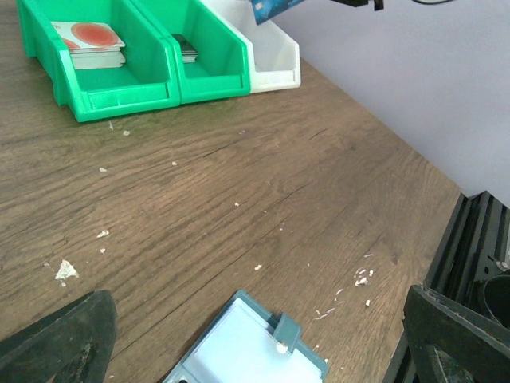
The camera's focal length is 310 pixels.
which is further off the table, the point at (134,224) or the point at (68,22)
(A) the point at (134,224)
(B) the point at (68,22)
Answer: B
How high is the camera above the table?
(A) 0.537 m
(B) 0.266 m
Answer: B
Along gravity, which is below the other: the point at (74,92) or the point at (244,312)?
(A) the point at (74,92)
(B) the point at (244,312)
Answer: B
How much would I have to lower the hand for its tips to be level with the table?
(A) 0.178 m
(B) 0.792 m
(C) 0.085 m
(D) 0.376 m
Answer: A
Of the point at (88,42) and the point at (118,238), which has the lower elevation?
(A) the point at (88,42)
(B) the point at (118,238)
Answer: B
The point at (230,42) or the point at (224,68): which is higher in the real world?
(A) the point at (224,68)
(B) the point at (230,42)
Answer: B
